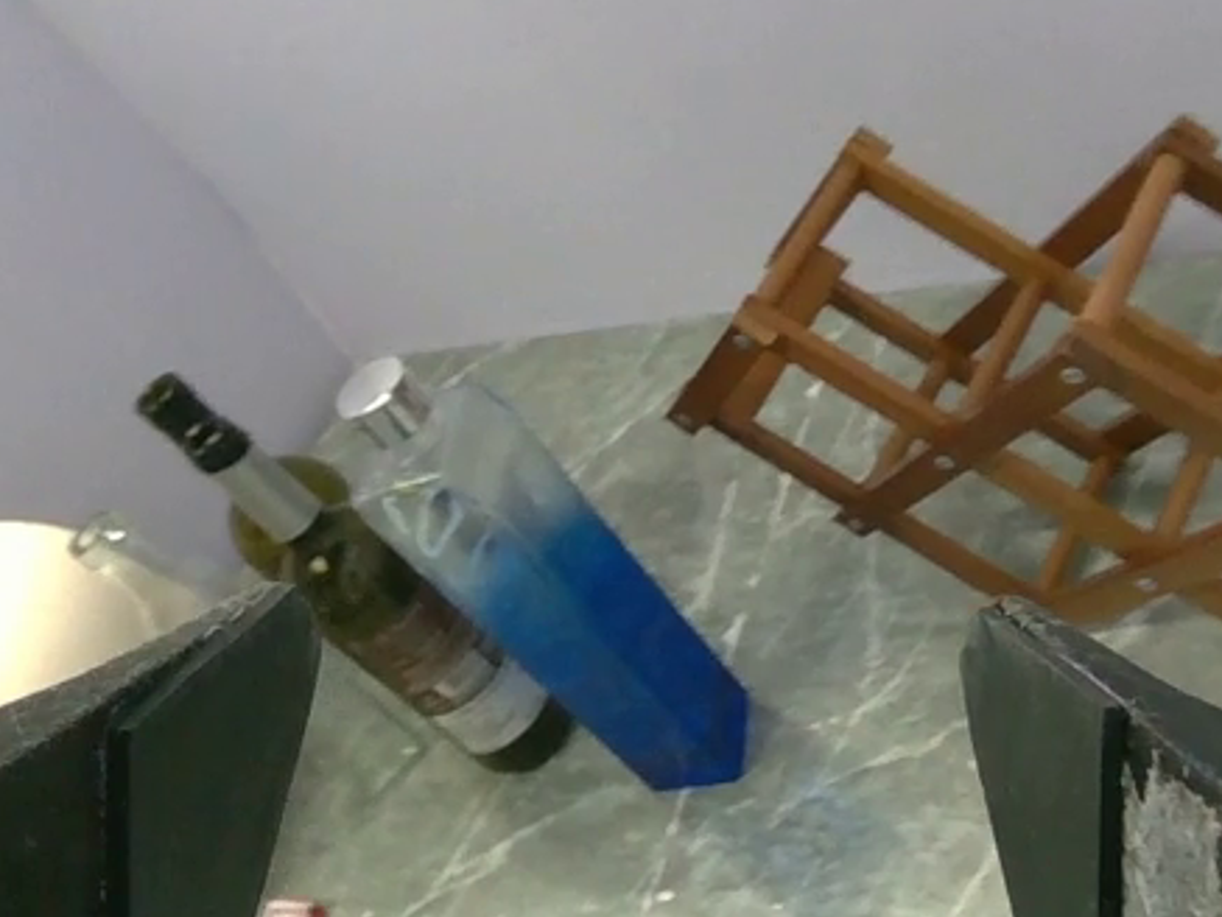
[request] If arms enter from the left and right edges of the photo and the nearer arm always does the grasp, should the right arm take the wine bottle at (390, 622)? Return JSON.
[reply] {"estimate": "no"}
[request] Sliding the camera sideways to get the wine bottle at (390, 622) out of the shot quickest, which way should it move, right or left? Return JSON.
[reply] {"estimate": "right"}
